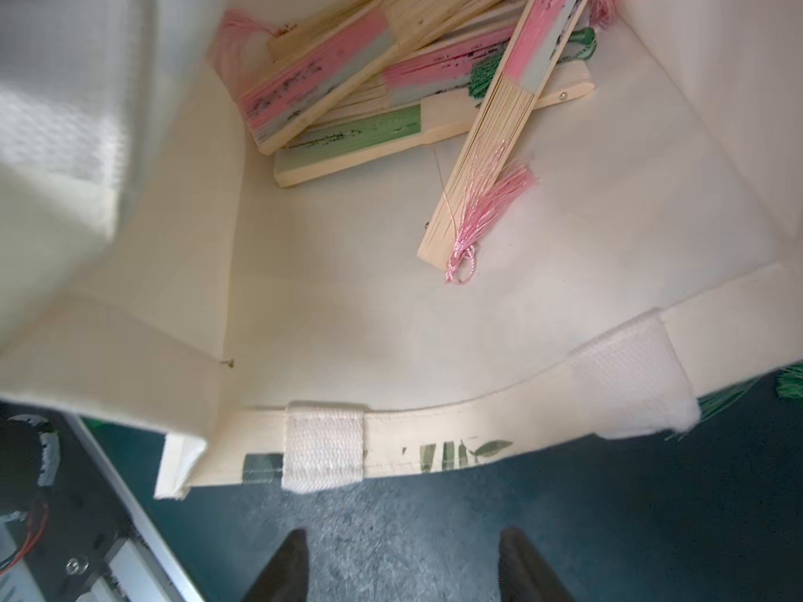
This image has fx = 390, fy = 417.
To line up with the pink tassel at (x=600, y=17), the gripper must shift right.
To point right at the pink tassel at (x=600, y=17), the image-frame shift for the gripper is up.
